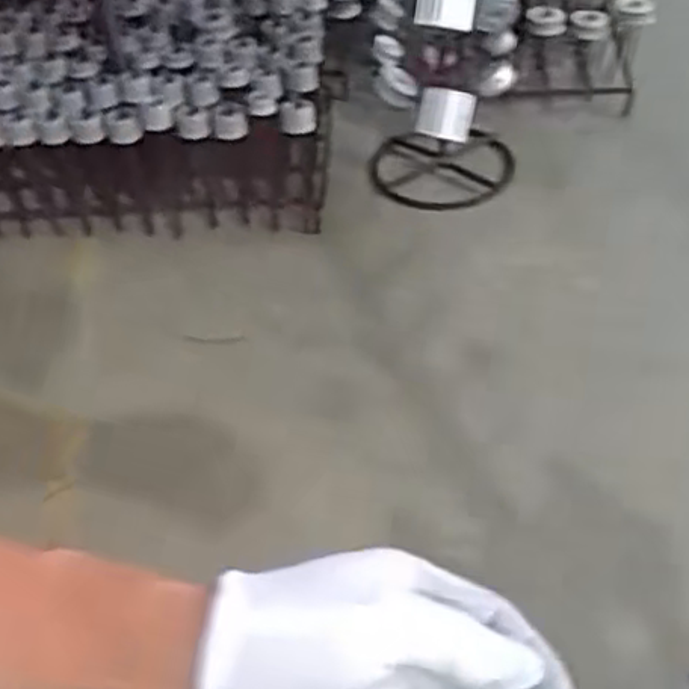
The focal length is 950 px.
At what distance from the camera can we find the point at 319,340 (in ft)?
3.667

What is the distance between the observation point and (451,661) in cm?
32.3

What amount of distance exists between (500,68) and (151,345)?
57.2cm

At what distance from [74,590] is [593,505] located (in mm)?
656

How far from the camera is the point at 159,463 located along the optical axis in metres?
1.057

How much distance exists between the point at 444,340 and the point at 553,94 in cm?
52.2

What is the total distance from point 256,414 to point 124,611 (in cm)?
71.3

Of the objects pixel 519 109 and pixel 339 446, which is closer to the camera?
pixel 339 446

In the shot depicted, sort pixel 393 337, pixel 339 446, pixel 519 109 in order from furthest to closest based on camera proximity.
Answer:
pixel 519 109
pixel 393 337
pixel 339 446

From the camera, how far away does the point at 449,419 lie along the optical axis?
100.3cm

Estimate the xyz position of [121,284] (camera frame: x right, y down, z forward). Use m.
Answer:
(-0.280, -0.074, 1.190)

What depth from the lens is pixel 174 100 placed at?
1.163 meters

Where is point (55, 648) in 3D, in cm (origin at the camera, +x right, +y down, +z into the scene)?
(-10.6, 11.2, 34.1)

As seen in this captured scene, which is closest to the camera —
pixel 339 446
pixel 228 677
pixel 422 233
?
pixel 228 677

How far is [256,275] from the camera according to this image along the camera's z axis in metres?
1.195

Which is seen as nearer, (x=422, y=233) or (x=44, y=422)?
(x=44, y=422)

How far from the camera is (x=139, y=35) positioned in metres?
1.267

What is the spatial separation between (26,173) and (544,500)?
857 mm

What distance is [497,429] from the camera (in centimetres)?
97.6

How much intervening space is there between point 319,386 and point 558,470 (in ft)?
0.923

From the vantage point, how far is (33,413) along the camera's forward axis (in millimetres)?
1103

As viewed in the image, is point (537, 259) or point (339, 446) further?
point (537, 259)

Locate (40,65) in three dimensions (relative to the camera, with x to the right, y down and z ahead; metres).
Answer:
(-0.395, -0.359, 1.245)
